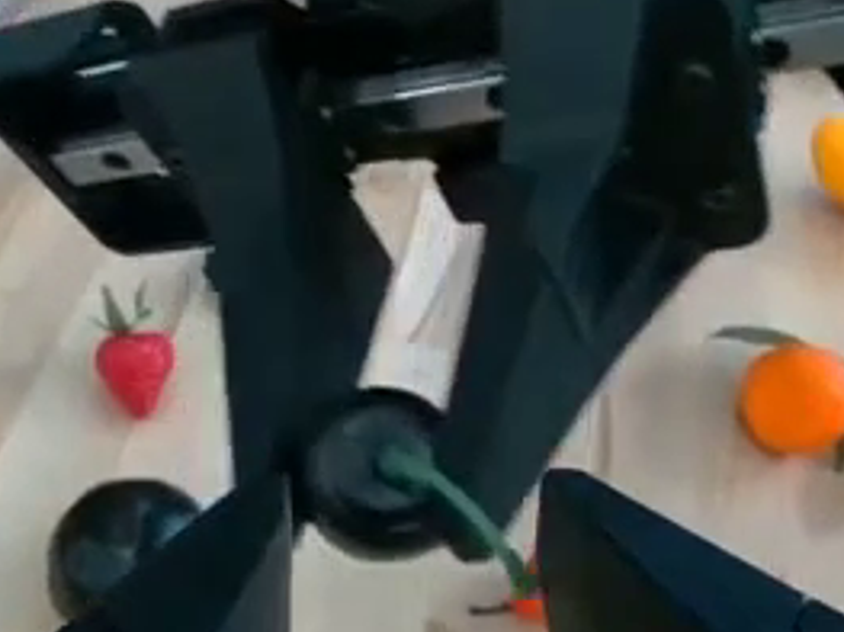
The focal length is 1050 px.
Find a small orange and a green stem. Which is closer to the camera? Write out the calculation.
Small orange: at (797, 405), depth: about 41.6 cm
Green stem: at (402, 466), depth: about 13.5 cm
Comparison: 13.5 < 41.6
Closer: green stem
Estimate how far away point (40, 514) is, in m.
0.395
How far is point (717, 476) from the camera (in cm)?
42.4
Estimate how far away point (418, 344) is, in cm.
46.0
